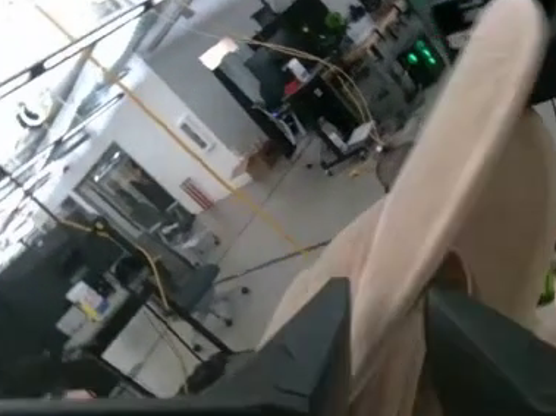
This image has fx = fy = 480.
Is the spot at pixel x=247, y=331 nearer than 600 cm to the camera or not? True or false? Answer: True.
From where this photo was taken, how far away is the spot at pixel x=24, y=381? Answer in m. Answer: ~2.642 m.
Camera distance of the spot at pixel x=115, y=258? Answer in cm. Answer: ~286.7 cm.
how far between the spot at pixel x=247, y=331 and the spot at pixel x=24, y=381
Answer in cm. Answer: ~153.6 cm.
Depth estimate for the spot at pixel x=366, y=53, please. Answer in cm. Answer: ~529.8 cm.
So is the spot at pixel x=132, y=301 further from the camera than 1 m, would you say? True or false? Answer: True.
